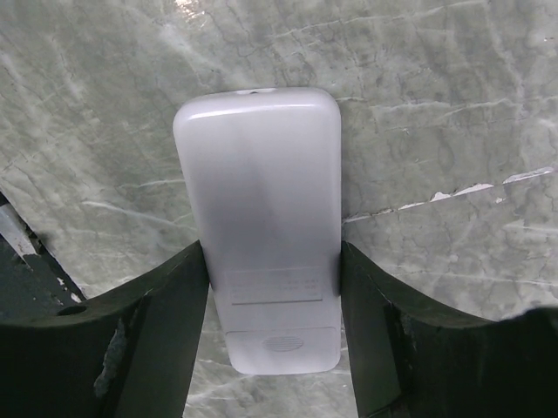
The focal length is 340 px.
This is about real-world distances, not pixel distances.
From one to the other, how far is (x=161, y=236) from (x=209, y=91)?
0.07m

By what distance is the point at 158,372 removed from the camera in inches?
3.24

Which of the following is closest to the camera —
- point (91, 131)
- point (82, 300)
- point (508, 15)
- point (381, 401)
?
point (381, 401)

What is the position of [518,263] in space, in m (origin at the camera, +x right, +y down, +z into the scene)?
(0.105, 0.025, 0.153)

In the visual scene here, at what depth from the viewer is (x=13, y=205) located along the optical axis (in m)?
0.14

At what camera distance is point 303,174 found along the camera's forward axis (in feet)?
0.37

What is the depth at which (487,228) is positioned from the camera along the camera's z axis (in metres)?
0.14

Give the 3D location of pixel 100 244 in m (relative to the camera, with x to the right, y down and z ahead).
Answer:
(-0.082, 0.016, 0.151)

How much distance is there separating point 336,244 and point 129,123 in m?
0.09

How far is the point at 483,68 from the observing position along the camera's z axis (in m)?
0.11

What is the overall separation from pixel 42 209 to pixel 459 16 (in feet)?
0.56

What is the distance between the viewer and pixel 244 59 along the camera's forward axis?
0.369 ft

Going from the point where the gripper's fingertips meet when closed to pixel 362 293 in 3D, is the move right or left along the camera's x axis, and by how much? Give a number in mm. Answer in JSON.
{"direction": "right", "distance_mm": 25}

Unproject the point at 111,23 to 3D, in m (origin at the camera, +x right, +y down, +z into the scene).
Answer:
(-0.055, -0.058, 0.108)

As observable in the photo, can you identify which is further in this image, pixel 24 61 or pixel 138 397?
pixel 24 61

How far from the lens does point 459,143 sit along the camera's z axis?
126mm

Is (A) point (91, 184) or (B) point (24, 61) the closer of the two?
(B) point (24, 61)

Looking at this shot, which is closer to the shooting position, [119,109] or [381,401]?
[381,401]

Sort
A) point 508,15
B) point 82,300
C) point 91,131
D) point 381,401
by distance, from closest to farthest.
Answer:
point 381,401
point 508,15
point 91,131
point 82,300

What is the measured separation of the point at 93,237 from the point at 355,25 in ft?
0.44

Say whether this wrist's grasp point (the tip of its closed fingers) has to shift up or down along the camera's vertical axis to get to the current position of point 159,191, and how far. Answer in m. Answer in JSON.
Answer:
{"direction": "up", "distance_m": 0.025}

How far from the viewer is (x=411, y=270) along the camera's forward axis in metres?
0.16

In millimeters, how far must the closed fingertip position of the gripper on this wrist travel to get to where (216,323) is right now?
57

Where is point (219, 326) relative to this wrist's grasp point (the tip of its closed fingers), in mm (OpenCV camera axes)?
(-29, 43, 27)

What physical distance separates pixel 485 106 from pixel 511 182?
35 mm

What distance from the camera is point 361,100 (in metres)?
0.12

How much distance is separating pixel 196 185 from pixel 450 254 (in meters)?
0.11
